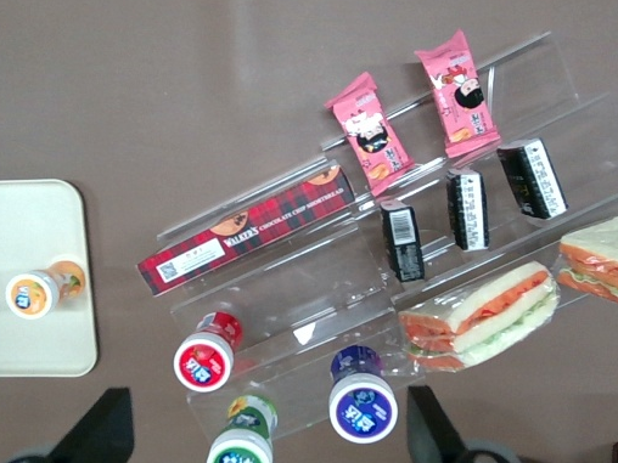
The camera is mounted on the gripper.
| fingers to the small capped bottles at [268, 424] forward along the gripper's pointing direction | 10.4 inches. |
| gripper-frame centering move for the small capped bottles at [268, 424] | Left by 1.0 inches, down by 6.4 inches. |
